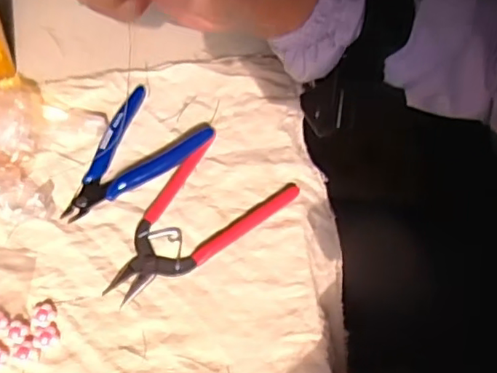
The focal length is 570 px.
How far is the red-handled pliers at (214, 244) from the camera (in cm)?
40.9
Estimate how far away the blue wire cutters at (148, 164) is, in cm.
43.8
